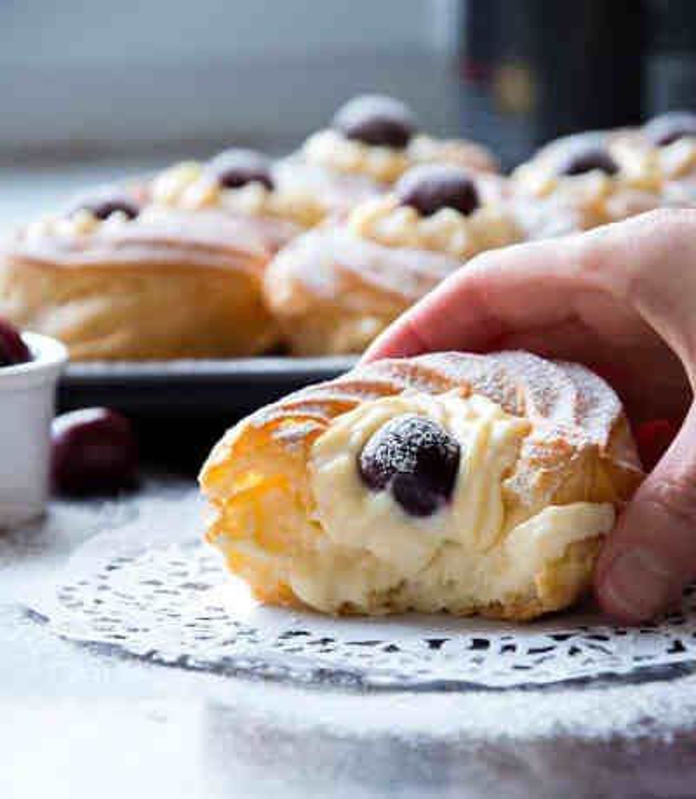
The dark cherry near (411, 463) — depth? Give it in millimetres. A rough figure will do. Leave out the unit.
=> 482
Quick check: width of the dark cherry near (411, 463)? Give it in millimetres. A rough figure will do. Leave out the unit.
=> 18
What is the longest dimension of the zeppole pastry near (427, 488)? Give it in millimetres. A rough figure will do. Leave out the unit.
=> 83
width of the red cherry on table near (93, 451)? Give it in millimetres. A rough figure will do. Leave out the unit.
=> 24
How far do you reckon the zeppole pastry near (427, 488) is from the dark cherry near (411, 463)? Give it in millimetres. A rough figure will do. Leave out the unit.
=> 6
